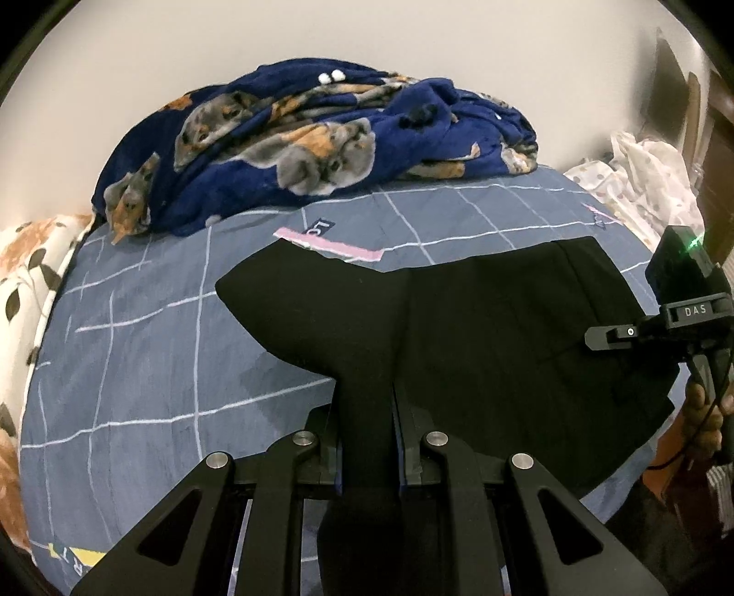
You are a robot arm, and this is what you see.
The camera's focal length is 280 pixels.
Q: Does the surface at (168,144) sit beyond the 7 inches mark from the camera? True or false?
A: True
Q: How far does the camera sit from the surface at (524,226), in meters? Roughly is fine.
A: 0.36 meters
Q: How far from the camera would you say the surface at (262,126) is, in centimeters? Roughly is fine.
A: 29 centimeters
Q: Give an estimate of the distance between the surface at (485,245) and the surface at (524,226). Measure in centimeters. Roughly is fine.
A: 11 centimeters
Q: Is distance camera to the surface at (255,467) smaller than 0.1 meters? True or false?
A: True
